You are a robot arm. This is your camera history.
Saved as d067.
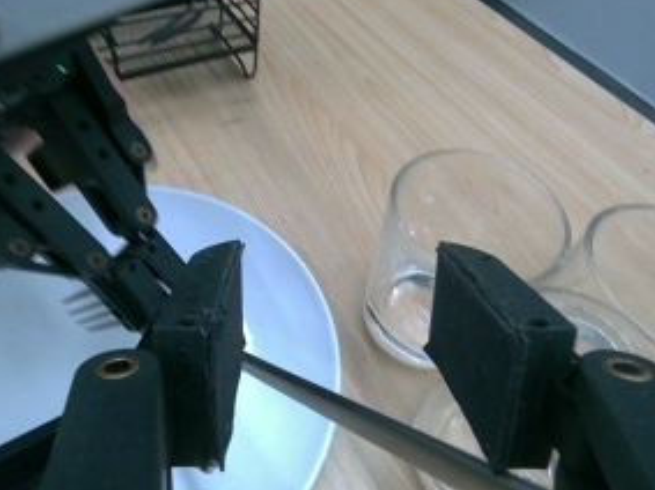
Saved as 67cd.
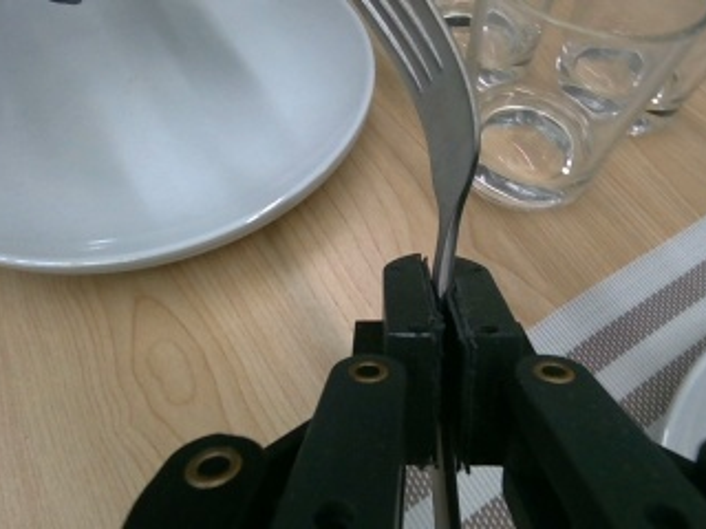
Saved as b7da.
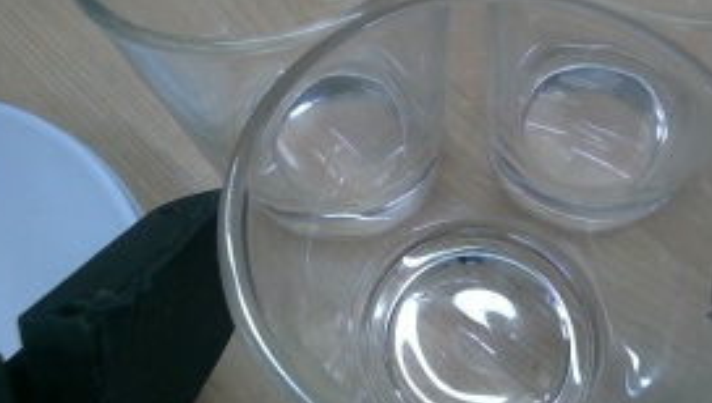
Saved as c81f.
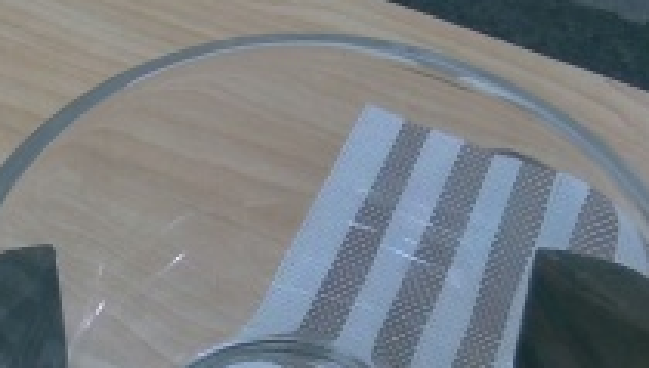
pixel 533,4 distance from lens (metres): 1.289
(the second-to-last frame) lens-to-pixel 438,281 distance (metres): 0.153
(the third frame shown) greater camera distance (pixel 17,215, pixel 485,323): pixel 17,215
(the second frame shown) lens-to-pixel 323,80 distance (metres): 0.219
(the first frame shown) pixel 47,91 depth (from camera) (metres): 0.142
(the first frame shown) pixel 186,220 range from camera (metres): 0.267
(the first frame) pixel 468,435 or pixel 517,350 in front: pixel 517,350
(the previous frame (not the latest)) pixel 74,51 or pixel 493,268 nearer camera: pixel 493,268
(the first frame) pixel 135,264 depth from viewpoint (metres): 0.161
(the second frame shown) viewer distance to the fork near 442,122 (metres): 0.087
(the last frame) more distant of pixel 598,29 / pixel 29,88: pixel 598,29
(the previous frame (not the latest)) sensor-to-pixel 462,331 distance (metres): 0.146
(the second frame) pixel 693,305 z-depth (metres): 0.174
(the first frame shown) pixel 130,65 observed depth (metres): 0.321
